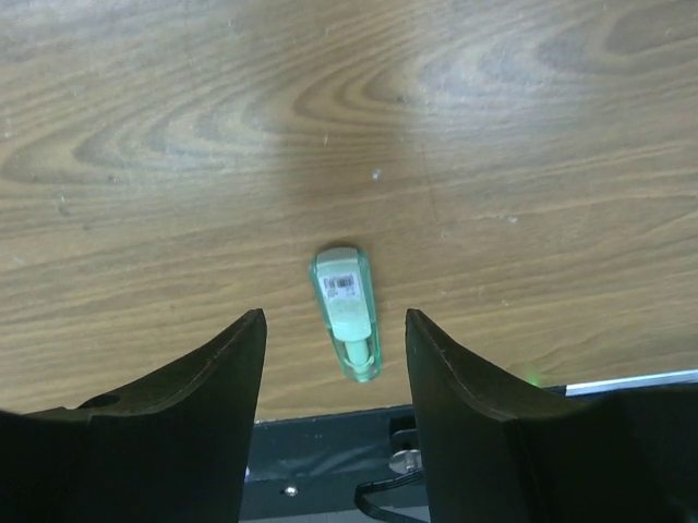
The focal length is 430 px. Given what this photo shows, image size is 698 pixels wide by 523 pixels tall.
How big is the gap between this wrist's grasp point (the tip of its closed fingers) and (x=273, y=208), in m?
0.06

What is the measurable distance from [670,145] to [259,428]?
268 millimetres

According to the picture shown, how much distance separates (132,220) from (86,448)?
158 millimetres

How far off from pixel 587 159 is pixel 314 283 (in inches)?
4.93

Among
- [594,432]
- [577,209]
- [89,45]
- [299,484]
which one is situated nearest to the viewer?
[594,432]

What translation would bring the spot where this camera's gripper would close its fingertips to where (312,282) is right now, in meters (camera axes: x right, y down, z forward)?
(-0.013, -0.010, 0.059)

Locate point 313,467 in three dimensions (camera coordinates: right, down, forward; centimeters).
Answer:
(-2.8, 14.6, 30.5)

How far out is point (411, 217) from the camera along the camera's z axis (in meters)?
0.19

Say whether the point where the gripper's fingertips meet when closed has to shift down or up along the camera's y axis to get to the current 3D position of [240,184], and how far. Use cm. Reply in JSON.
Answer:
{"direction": "up", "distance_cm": 5.3}

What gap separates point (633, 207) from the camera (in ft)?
0.61

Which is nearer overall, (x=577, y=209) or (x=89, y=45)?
(x=89, y=45)

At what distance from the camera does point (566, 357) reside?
242mm

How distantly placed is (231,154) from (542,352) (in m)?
0.19

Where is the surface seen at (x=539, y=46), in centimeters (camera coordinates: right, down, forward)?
(6.6, -7.6, 14.8)

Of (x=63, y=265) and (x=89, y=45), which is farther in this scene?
(x=63, y=265)

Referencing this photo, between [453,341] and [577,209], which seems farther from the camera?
[577,209]

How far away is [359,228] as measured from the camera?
7.52 inches

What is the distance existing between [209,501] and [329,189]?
4.85 inches

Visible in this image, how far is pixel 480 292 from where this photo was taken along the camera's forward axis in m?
0.21

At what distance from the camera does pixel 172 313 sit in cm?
22.0

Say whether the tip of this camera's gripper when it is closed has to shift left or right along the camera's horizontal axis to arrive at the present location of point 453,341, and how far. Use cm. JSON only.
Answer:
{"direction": "right", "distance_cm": 3.2}

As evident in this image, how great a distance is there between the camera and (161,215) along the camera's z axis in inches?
7.34

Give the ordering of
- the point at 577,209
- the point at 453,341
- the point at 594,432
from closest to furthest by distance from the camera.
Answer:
the point at 594,432, the point at 453,341, the point at 577,209

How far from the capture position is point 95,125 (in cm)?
16.4

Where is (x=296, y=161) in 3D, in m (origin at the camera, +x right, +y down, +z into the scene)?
(-0.023, -0.041, 0.173)

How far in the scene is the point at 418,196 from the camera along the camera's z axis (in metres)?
0.18

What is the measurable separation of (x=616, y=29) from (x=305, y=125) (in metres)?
0.11
